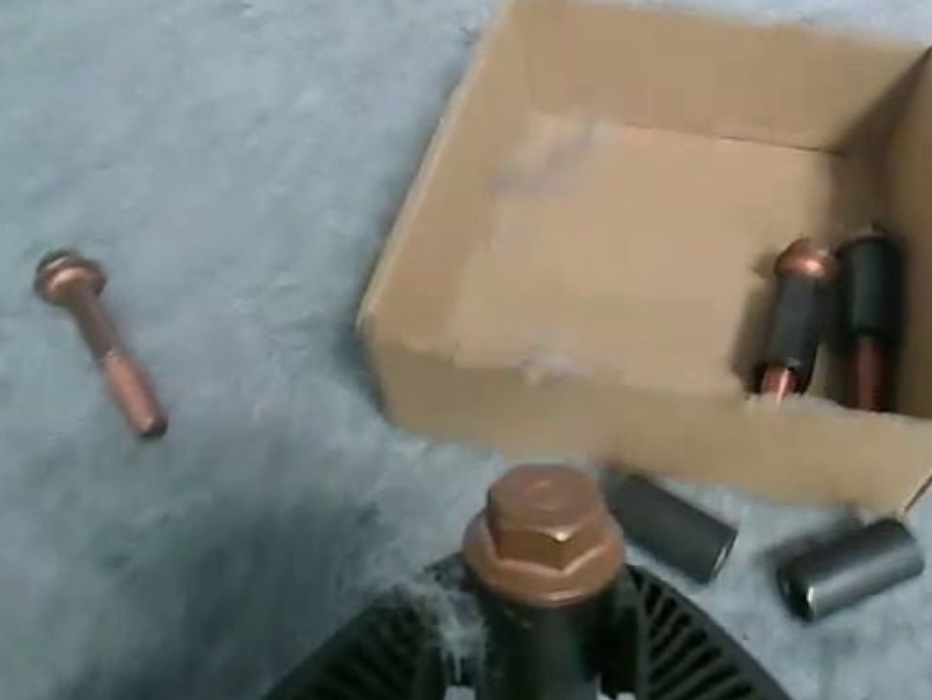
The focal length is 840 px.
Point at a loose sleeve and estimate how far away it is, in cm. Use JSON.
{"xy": [667, 523], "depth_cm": 22.4}
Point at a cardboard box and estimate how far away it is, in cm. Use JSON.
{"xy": [581, 418], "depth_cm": 22.6}
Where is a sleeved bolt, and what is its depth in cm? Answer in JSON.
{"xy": [538, 689], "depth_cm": 11.5}
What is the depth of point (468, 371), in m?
0.215
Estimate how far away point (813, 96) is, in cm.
30.6
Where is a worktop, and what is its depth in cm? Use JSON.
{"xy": [206, 583], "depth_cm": 22.8}
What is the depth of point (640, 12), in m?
0.292
